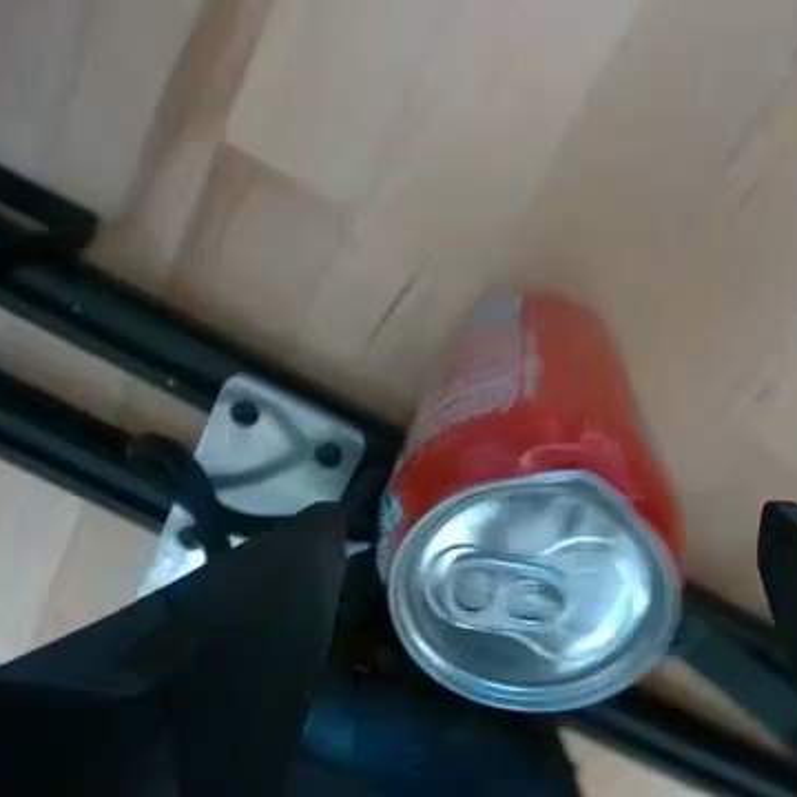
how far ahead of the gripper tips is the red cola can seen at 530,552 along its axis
20 mm
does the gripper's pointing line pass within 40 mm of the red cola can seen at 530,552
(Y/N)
Y
